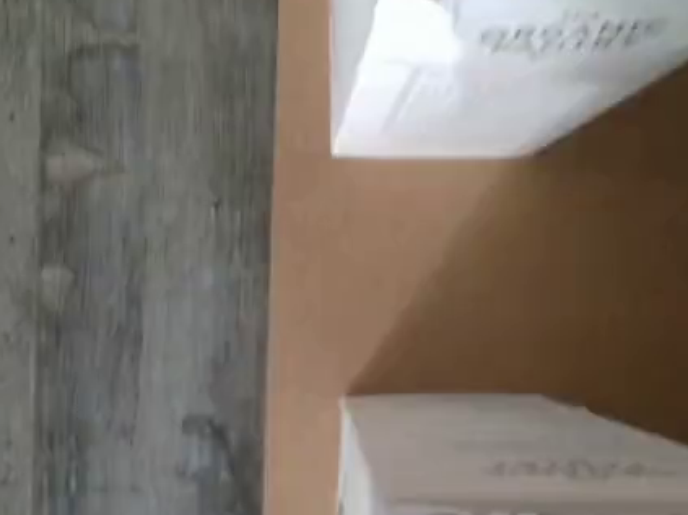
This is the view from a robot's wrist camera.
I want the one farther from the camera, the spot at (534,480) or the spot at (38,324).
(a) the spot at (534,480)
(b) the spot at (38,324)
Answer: b
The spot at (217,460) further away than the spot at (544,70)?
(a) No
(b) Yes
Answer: b
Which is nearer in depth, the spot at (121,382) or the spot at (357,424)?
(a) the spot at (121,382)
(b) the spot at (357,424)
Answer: b
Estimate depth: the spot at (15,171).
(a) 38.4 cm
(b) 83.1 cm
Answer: a
